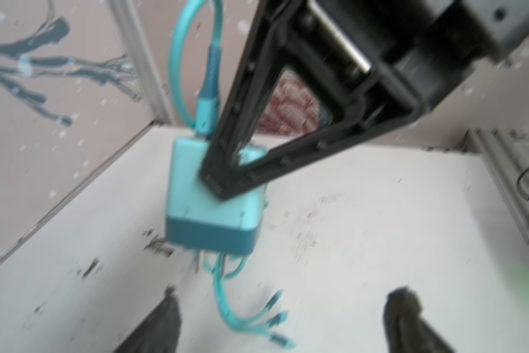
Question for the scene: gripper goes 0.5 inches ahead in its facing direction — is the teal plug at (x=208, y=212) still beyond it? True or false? True
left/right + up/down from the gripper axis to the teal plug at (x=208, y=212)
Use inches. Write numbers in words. Left by one inch, then up by one inch
